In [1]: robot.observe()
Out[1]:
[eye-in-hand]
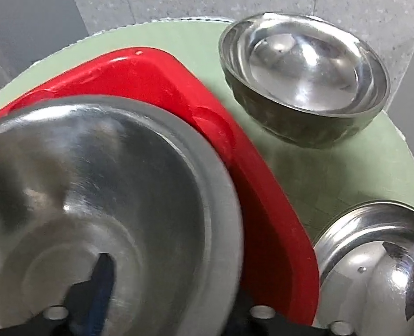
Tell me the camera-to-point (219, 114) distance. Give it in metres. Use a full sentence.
The distance between the lens and point (219, 114) is 0.138 m.
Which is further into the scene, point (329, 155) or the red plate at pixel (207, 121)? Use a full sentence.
Ranking point (329, 155) and the red plate at pixel (207, 121) by depth, the farther comes out as point (329, 155).
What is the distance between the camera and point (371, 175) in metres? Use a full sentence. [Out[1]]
From where the picture was taken, point (371, 175) is about 0.204 m away.
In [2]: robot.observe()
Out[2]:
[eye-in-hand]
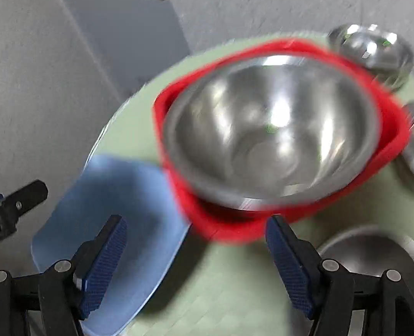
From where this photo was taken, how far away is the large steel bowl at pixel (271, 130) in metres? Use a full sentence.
The estimated depth of the large steel bowl at pixel (271, 130) from the camera is 0.260 m.
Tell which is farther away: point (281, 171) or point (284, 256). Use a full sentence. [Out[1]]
Comparing point (284, 256) and point (281, 171), the more distant object is point (281, 171).
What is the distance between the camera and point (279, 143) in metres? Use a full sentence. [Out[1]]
The estimated depth of point (279, 143) from the camera is 0.225 m.
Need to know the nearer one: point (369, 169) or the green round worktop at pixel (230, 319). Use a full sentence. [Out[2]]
Comparing point (369, 169) and the green round worktop at pixel (230, 319), the smaller distance from the camera belongs to point (369, 169).
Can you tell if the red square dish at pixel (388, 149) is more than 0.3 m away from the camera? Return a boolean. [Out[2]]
false
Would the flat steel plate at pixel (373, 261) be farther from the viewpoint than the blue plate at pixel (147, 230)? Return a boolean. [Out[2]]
false
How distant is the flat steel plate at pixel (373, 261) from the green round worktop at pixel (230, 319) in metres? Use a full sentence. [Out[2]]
The vector from the green round worktop at pixel (230, 319) to the flat steel plate at pixel (373, 261) has a length of 0.131 m.
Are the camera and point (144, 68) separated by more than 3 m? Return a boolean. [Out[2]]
false
